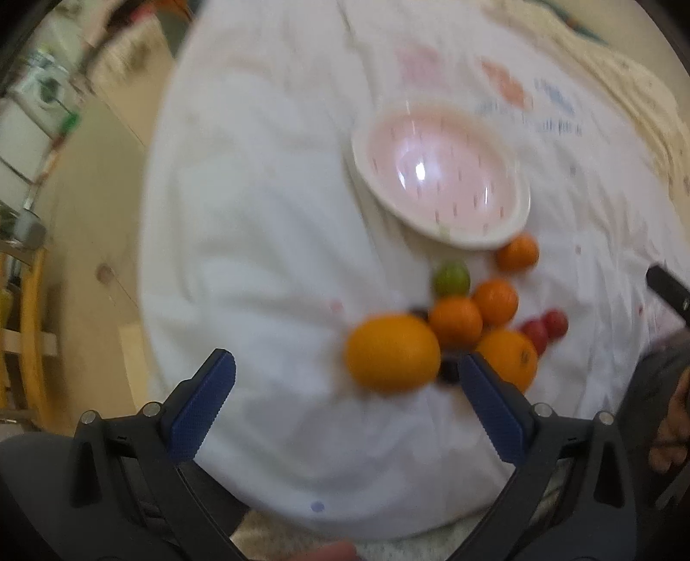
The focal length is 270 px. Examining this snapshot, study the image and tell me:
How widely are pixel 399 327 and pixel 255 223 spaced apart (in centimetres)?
13.3

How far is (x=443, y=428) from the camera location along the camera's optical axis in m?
0.172

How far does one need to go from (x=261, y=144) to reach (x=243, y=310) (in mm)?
158

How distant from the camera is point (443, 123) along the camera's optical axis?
0.890 feet

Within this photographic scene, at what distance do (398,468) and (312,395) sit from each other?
0.292 feet

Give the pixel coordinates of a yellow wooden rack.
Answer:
(30, 327)

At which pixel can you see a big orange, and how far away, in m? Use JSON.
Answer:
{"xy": [393, 351], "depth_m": 0.152}

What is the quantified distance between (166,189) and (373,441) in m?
0.312

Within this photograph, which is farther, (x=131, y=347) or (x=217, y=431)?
(x=131, y=347)

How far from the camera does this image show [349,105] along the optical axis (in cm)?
26.2

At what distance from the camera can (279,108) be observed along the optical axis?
24.8 centimetres

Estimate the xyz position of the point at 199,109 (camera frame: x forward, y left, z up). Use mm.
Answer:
(236, 176, 200)

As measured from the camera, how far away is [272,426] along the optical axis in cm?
16.5

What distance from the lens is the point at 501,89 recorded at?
12.21 inches

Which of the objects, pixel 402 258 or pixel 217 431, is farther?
pixel 402 258

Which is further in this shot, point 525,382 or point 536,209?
point 536,209

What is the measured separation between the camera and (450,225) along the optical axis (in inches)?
9.28

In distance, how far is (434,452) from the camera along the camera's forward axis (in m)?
0.165

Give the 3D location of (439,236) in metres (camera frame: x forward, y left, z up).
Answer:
(0.204, -0.075, 0.033)
